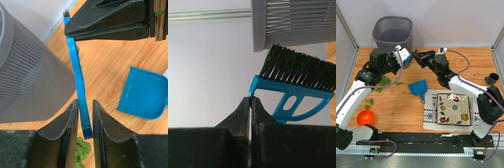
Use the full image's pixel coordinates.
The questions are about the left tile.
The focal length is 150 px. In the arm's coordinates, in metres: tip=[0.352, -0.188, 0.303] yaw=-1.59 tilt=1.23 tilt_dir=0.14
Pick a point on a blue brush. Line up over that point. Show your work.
Blue brush: at (77, 66)
Where the gripper would land: (85, 103)
Offset right in the image ≈ -0.006 m
Offset up in the image ≈ 0.036 m
Image right, in the arm's axes = (cos(yaw), sin(yaw)) = (cos(-1.59), sin(-1.59)) = (-0.019, -1.000)
Image up, in the arm's axes = (-sin(yaw), cos(yaw)) = (1.000, -0.019)
Move = offset right · image right + offset up · image up = -0.006 · (-0.019, -1.000) + 0.036 · (1.000, -0.019) = (0.036, 0.005) m
Goal = tip + move = (0.352, -0.188) + (0.036, 0.005) = (0.388, -0.183) m
Distance to move = √(0.036² + 0.005²) = 0.036 m
Lined up to begin with (within 0.02 m)? 0.036 ≥ 0.02, so no
